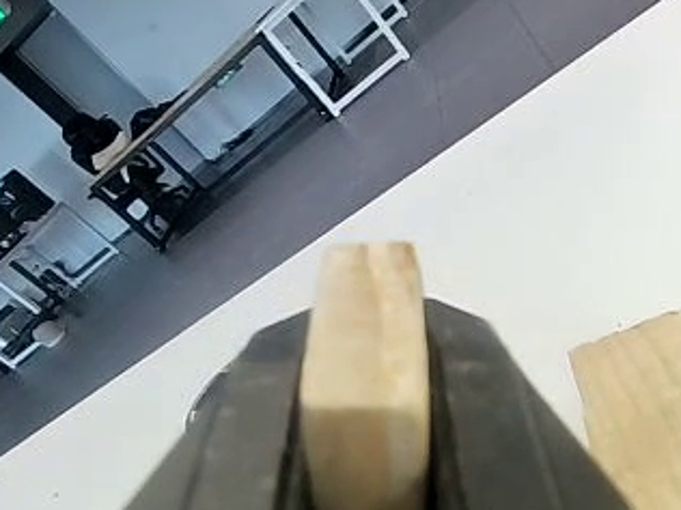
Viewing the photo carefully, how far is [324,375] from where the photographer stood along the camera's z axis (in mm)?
68

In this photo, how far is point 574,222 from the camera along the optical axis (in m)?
0.292

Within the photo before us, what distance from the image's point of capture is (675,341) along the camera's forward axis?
19.2 cm

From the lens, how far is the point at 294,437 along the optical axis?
65mm

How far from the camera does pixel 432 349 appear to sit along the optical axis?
71 millimetres

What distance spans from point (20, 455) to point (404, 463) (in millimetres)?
672

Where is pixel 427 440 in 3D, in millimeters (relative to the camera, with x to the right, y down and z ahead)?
(9, 19, 65)

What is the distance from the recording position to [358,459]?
6.6 cm

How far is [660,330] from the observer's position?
199mm

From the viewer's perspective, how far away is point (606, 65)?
0.368m

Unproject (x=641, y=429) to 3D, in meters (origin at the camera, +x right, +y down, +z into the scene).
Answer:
(0.085, 0.049, 0.178)

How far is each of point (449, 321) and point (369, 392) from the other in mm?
15

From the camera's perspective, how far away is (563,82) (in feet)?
1.284

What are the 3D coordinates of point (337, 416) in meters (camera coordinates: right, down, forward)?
(0.000, 0.016, 0.065)
